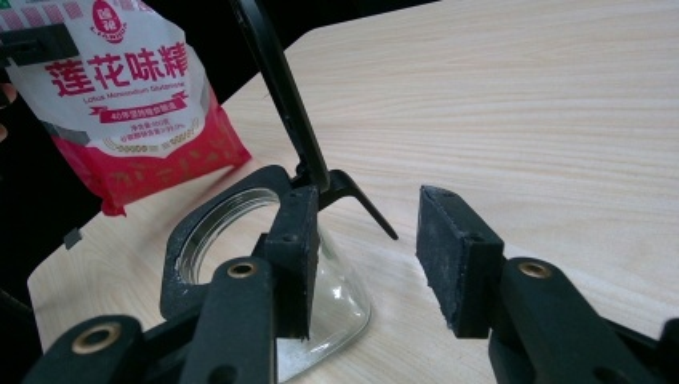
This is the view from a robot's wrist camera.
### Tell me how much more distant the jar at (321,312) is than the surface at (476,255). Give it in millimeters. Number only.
134

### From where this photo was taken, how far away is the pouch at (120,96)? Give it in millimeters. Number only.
286

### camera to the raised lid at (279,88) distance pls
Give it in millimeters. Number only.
105

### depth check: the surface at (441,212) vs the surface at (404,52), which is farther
surface at (404,52)

